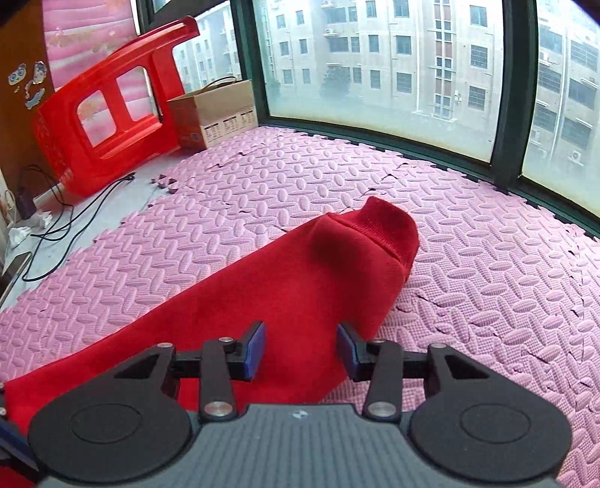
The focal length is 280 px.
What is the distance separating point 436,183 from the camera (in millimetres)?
358

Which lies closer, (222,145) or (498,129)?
(498,129)

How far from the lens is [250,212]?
0.34 meters

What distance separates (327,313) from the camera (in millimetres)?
166

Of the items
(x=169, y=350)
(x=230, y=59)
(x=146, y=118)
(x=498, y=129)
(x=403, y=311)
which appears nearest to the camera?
(x=169, y=350)

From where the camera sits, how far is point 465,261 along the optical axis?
0.24m

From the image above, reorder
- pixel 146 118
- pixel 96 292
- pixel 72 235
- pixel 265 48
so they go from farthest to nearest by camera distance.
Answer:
1. pixel 146 118
2. pixel 265 48
3. pixel 72 235
4. pixel 96 292

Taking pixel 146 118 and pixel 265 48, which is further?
pixel 146 118

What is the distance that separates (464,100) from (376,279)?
0.40 m

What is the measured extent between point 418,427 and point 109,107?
3.565 feet

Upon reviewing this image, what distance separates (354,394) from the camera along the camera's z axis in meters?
0.16

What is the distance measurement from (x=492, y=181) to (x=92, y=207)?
0.76m

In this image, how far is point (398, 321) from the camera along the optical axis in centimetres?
20.3

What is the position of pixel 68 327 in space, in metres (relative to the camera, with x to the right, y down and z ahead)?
(-0.253, 0.074, 0.221)

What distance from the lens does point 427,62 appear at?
1.151ft

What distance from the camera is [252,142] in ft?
1.81

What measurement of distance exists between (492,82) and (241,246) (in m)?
0.45

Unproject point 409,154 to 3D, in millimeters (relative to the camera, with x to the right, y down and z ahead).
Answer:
(196, -187, 444)

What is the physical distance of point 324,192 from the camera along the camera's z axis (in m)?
0.36

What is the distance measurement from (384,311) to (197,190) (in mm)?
357

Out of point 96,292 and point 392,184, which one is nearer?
point 96,292

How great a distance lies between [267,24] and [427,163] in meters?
0.51

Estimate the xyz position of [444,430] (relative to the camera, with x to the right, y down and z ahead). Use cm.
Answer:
(3.0, 3.5, 4.4)
